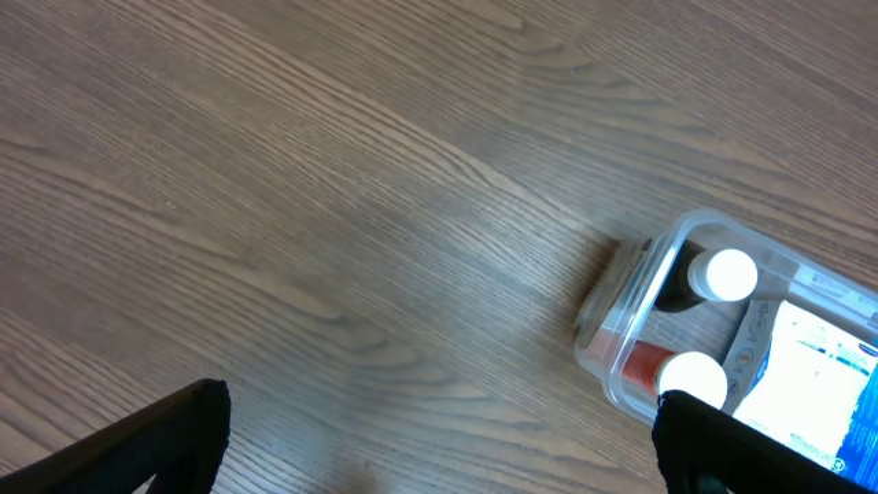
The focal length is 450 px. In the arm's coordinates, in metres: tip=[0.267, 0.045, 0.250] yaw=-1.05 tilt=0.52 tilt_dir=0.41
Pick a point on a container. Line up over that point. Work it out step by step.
Container: at (620, 321)
Where the gripper would land: (417, 311)
Gap right in the image: about 0.125 m
Gap up in the image: about 0.000 m
Image right, in the arm's axes = (cos(yaw), sin(yaw)) = (cos(-1.05), sin(-1.05)) = (0.498, -0.867)
Image up, in the arm's axes = (-sin(yaw), cos(yaw)) = (0.867, 0.498)
Move = gap right * image right + gap up * image up = 0.125 * (0.498, -0.867) + 0.000 * (0.867, 0.498) = (0.062, -0.108) m
Goal = tip + move = (0.267, 0.045) + (0.062, -0.108) = (0.329, -0.063) m
Distance to move = sqrt(0.062^2 + (-0.108)^2) = 0.125 m
Already lined up (within 0.02 m)? 0.125 >= 0.02, so no
